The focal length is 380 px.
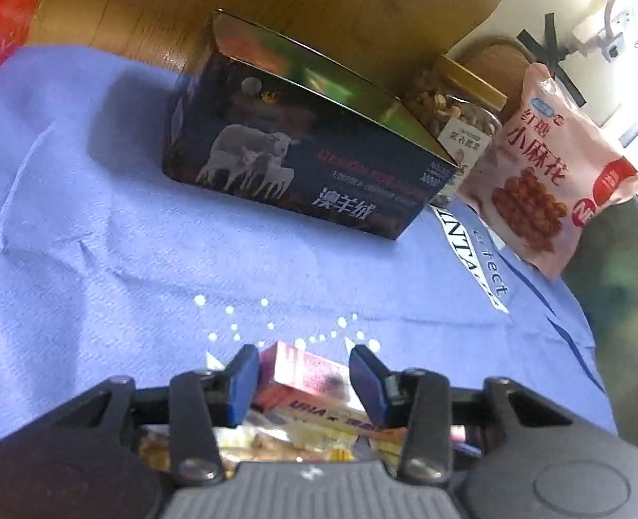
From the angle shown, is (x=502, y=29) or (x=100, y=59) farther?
(x=502, y=29)

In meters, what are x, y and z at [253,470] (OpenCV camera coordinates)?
(-0.011, 0.037, 0.059)

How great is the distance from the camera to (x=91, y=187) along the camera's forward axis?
6.58 inches

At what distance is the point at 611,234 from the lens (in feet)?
1.802

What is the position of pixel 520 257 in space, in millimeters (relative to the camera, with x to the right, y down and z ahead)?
(283, -3, 486)

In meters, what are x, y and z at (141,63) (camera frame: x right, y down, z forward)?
(-0.151, -0.169, 0.271)

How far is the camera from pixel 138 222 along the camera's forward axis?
176 mm

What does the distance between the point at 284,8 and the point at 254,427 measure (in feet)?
1.144

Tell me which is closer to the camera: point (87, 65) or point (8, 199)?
point (8, 199)

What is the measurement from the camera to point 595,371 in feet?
1.456

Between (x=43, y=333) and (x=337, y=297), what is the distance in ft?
0.527

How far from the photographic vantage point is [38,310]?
118mm

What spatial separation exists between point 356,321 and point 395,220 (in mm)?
110

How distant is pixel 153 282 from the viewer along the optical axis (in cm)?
16.0

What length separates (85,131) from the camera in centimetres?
19.1

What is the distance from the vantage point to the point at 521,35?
0.382m

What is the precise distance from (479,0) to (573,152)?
0.749 ft

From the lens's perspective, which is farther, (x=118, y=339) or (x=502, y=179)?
(x=502, y=179)

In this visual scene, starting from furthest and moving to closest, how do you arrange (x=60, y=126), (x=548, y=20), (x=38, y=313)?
(x=548, y=20) > (x=60, y=126) > (x=38, y=313)

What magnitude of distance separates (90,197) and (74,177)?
1.7 centimetres

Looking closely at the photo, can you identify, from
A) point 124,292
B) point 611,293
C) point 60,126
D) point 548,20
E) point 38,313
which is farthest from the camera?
point 611,293

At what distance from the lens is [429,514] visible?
0.159 ft

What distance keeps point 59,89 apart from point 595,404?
25.96 inches
